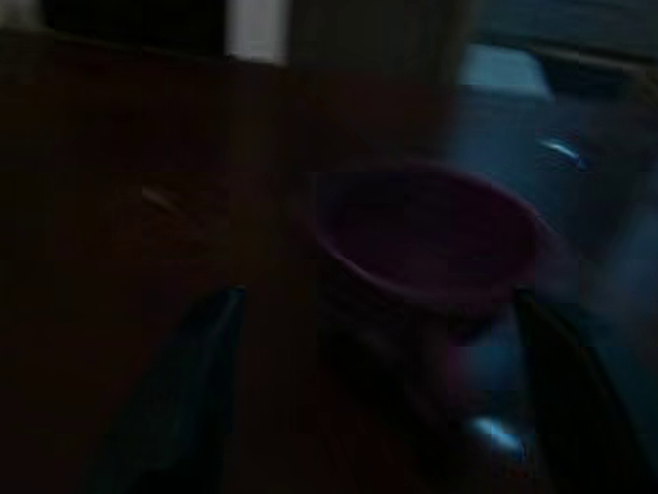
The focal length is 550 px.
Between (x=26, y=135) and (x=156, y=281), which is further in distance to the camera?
(x=26, y=135)

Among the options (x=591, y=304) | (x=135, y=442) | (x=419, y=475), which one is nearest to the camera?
(x=135, y=442)

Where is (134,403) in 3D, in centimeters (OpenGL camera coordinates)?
(-2.6, -2.1, -7.4)

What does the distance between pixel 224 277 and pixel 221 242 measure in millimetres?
28

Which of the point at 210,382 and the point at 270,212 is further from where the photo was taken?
the point at 270,212

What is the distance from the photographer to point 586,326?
87mm

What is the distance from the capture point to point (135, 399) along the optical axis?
75mm

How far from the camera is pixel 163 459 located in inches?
2.59

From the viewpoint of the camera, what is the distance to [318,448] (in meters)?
0.190

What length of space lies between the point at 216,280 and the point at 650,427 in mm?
206

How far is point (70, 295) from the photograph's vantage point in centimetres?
23.7

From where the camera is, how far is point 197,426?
71 millimetres

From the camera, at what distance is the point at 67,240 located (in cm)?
26.7

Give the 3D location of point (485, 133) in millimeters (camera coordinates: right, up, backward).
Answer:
(120, 88, -429)

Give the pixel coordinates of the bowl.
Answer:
(426, 239)

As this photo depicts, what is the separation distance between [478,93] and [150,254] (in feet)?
1.162

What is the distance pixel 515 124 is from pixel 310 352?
308 mm

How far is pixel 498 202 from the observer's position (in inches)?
8.61
